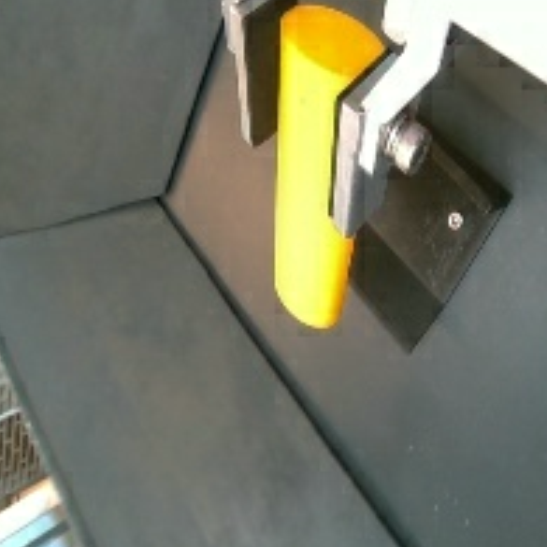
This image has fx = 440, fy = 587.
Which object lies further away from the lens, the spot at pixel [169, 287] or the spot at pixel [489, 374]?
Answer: the spot at pixel [169, 287]
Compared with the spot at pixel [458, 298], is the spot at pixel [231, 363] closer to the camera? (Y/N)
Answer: N
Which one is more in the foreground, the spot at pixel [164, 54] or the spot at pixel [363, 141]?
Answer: the spot at pixel [363, 141]
